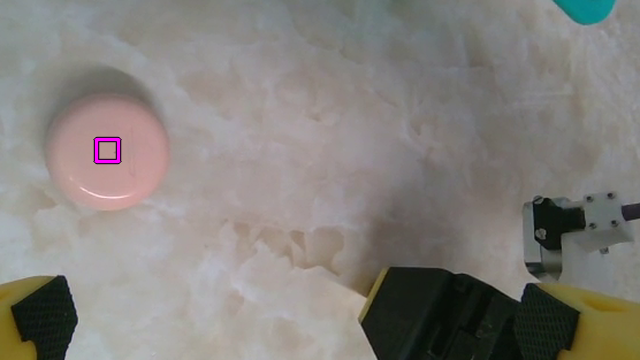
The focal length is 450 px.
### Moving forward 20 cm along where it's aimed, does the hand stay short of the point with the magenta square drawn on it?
No

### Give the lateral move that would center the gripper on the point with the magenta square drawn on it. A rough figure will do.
Left: 8 cm

